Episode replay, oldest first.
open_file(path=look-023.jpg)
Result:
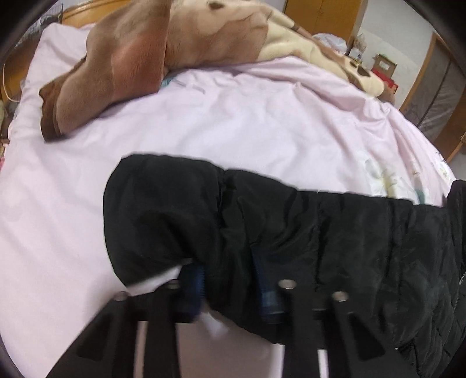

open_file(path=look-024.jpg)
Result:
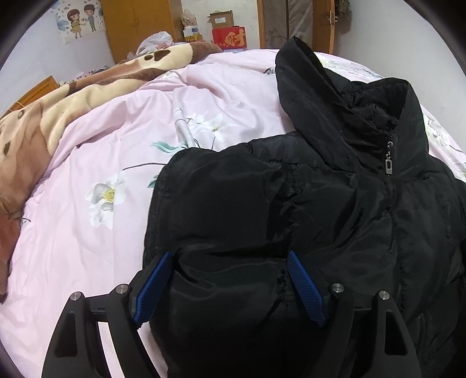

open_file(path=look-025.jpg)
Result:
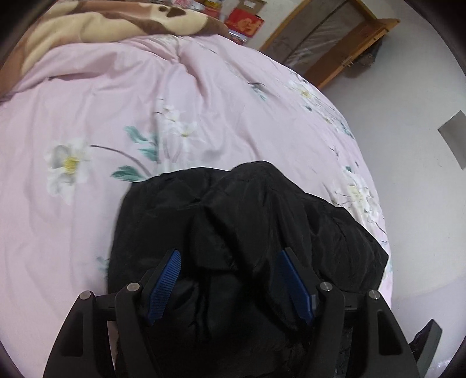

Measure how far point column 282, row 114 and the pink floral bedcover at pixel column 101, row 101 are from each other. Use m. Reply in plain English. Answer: Between point column 282, row 114 and the pink floral bedcover at pixel column 101, row 101, the distance is 0.434 m.
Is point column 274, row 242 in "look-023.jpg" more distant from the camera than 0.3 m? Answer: no
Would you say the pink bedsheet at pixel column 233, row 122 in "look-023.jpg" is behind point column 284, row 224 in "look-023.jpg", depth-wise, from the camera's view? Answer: yes
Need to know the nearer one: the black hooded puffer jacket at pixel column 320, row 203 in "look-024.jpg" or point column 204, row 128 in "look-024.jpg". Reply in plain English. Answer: For the black hooded puffer jacket at pixel column 320, row 203 in "look-024.jpg" versus point column 204, row 128 in "look-024.jpg", closer to the camera is the black hooded puffer jacket at pixel column 320, row 203 in "look-024.jpg".
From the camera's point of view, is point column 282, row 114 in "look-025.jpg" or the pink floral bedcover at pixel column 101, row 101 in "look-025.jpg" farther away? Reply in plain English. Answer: Measured from the camera, the farther of the pink floral bedcover at pixel column 101, row 101 in "look-025.jpg" and point column 282, row 114 in "look-025.jpg" is point column 282, row 114 in "look-025.jpg".
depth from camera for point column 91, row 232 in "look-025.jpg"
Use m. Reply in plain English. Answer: The distance between the camera and point column 91, row 232 in "look-025.jpg" comes out to 0.150 m.
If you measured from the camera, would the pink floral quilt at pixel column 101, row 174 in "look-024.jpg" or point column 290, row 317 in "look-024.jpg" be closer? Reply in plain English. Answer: Between the pink floral quilt at pixel column 101, row 174 in "look-024.jpg" and point column 290, row 317 in "look-024.jpg", the one more in the foreground is point column 290, row 317 in "look-024.jpg".
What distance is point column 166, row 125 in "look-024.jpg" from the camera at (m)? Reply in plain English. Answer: The z-distance from the camera to point column 166, row 125 in "look-024.jpg" is 0.277 m.
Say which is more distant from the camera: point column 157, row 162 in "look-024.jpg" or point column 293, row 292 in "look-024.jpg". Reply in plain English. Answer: Of point column 157, row 162 in "look-024.jpg" and point column 293, row 292 in "look-024.jpg", the one with the larger depth is point column 157, row 162 in "look-024.jpg".
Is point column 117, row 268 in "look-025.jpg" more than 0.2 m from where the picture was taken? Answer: no
